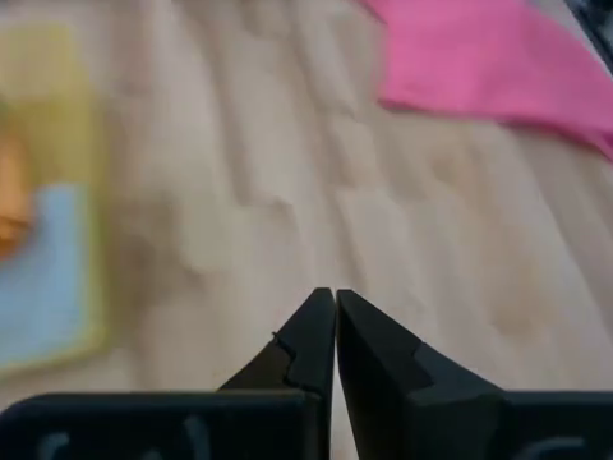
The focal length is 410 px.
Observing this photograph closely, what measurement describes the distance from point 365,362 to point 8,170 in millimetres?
320

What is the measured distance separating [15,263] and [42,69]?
19.2 centimetres

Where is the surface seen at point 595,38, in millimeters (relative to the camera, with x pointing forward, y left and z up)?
(447, -309, 204)

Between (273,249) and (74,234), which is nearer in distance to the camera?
(74,234)

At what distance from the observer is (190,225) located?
1.067 feet

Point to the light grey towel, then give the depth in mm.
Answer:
[0, 300], 269 mm

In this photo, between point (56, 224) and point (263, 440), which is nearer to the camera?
point (263, 440)

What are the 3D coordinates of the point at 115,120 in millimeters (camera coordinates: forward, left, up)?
(355, 166, 95)

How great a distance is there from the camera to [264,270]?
1.041 ft

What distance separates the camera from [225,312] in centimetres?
30.2

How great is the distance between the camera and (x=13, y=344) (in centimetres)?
26.2

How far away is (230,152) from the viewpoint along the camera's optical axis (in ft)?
1.161

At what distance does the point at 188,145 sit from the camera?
35.3cm

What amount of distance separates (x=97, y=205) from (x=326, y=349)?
30.3 centimetres

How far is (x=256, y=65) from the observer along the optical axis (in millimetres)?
393

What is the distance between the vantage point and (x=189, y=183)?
1.114 feet

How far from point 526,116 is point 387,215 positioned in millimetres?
170

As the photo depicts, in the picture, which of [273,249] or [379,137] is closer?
[273,249]
